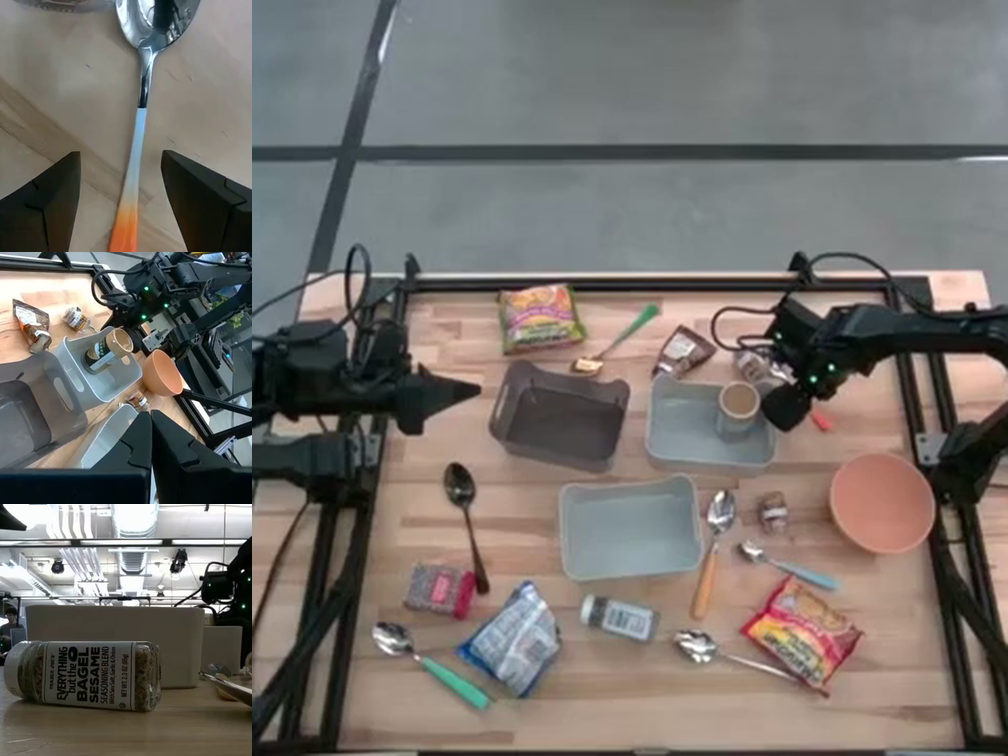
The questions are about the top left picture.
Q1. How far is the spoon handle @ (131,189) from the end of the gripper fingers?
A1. About 0.5 inches.

